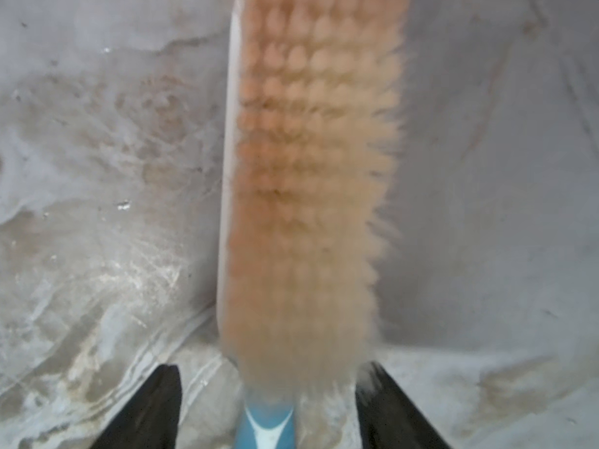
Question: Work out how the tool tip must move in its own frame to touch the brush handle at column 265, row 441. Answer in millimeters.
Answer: 2 left, 35 down and 3 forward

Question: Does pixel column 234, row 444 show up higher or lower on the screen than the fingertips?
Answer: lower

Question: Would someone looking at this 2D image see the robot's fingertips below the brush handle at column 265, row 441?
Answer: no

